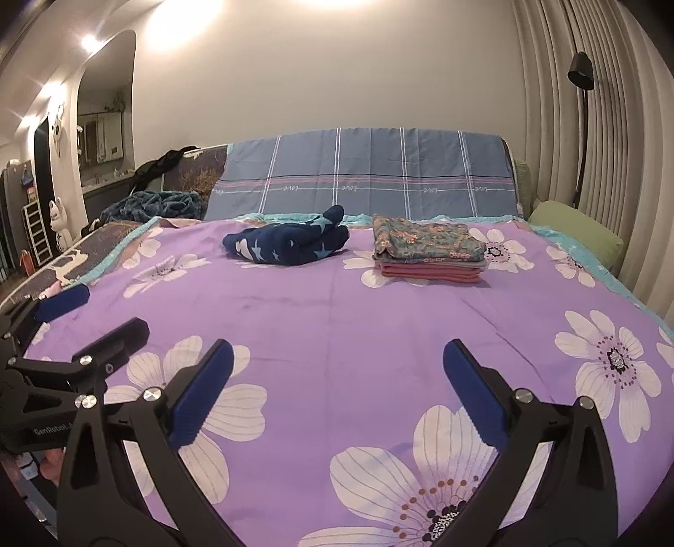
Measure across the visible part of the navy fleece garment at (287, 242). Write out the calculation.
Physical size ~ 9.6 cm
Edges: (282, 223), (293, 265)
Size in the image = sqrt((293 - 282)**2 + (265 - 223)**2) = 43 px
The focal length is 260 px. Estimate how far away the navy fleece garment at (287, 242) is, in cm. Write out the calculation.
Depth = focal length * physical size / size in the image = 260 * 9.6 / 43 = 58.0 cm
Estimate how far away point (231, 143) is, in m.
1.321
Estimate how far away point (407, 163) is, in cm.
110.9
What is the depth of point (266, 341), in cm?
32.5
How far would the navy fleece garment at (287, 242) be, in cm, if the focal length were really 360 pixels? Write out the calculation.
Depth = focal length * physical size / size in the image = 360 * 9.6 / 43 = 80.4 cm
